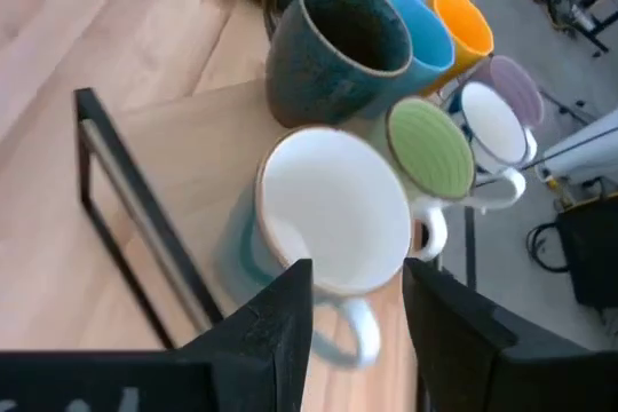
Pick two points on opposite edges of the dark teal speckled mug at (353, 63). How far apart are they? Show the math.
Real size ≈ 11.5 cm
Opposite edges: (267, 63), (410, 63)
Size in pixels = 410 − 267 = 143 px
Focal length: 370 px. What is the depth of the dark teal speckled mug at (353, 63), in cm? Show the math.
Depth = focal length × real size ÷ size in pixels = 370 × 11.5 ÷ 143 = 29.8 cm
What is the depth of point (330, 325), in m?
0.461
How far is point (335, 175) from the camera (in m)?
0.201
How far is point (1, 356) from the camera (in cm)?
3.5
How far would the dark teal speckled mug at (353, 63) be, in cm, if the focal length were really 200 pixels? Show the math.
Depth = focal length × real size ÷ size in pixels = 200 × 11.5 ÷ 143 = 16.1 cm
